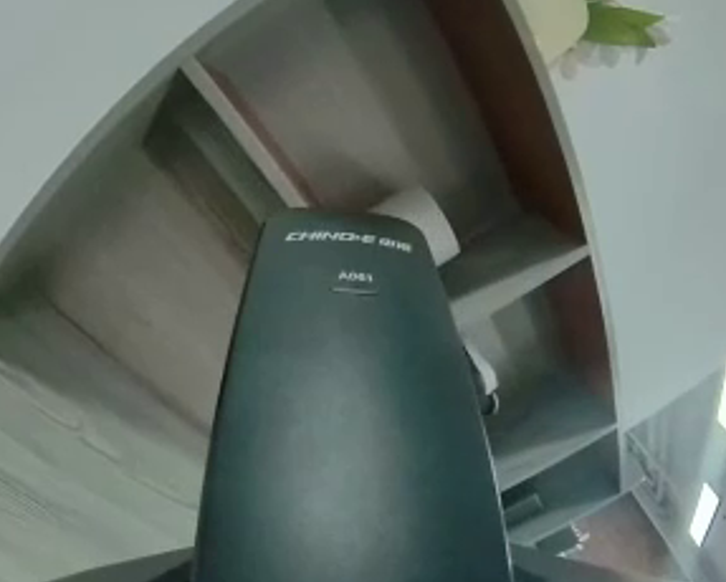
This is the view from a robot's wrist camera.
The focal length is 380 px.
Q1. Which is farther out, pixel (x=249, y=107) or pixel (x=557, y=29)?
A1. Pixel (x=249, y=107)

Q2. Which is farther out, pixel (x=416, y=284) or pixel (x=69, y=327)?
A2. Pixel (x=69, y=327)

Q3. Which is farther out, pixel (x=304, y=39) or pixel (x=352, y=193)?
A3. Pixel (x=352, y=193)

Q4. Estimate the camera's range to pixel (x=107, y=426). Measure in centimetres.
A4. 37.4 cm

